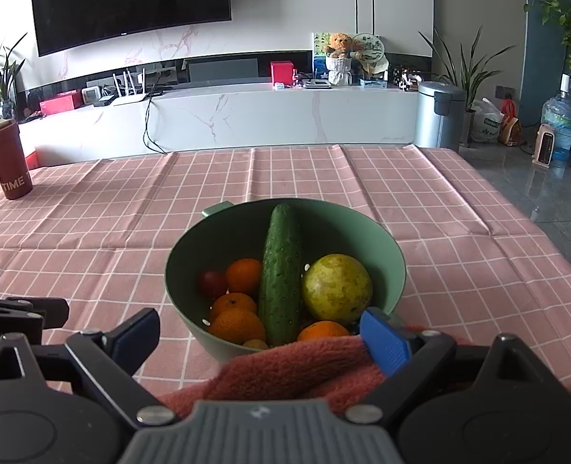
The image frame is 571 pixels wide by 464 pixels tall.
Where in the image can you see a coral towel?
(290, 371)

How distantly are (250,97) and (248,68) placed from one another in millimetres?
333

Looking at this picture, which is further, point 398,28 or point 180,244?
point 398,28

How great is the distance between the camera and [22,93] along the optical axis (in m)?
1.771

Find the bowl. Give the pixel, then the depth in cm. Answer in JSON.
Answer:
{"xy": [388, 255], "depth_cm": 30.5}

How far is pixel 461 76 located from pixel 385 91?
20.64 inches

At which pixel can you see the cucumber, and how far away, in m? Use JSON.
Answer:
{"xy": [282, 274], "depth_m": 0.309}

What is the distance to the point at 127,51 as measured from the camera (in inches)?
68.33

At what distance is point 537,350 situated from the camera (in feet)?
0.905

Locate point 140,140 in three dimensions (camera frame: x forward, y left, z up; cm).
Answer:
(178.9, 79.0, 50.1)

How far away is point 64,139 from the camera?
1.729m

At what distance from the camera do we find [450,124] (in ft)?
4.905

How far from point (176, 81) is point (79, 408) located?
2145mm

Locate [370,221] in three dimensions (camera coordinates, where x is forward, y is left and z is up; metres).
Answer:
(0.327, -0.080, 0.010)

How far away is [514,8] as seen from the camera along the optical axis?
1644mm

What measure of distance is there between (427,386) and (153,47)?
7.044 feet

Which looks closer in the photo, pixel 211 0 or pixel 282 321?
pixel 282 321

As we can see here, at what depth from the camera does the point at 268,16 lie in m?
1.701

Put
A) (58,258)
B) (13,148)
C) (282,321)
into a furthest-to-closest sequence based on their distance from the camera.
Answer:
(13,148), (58,258), (282,321)

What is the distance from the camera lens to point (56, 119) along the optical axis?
1.663m
